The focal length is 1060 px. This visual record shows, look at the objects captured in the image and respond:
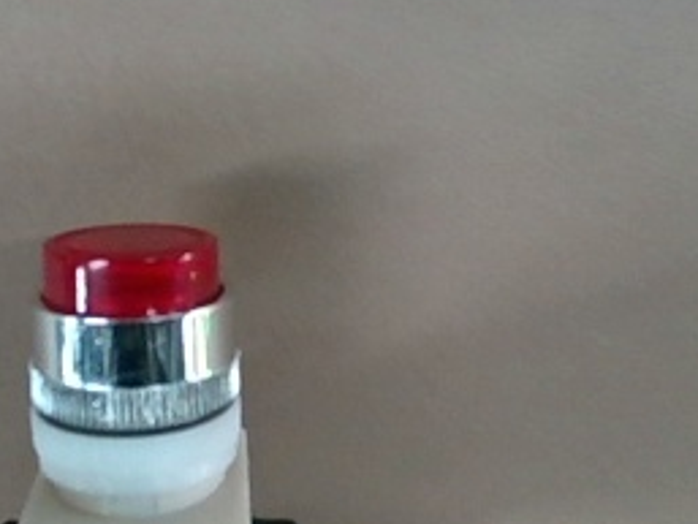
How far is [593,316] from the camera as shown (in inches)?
7.17

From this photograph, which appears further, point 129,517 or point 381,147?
point 381,147

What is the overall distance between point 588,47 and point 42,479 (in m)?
0.105

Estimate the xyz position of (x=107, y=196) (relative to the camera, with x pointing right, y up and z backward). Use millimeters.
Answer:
(-39, 10, -165)

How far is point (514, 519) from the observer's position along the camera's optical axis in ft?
0.628

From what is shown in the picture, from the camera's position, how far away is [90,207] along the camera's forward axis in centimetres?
16.5

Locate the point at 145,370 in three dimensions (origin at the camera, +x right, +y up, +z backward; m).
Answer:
(-0.026, -0.014, -0.134)

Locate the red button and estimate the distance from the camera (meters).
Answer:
(134, 397), 0.135 meters

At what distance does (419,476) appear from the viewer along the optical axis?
187mm

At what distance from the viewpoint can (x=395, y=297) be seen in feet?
0.579

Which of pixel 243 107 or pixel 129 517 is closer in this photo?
pixel 129 517

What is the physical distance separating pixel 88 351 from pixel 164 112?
4.6cm

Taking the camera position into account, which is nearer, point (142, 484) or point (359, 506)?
point (142, 484)

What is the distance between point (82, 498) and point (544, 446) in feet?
0.276

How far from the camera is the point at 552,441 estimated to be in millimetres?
188

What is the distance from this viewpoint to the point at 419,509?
0.188 m

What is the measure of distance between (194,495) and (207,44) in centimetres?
6.7

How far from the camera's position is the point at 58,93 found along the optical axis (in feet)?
0.523
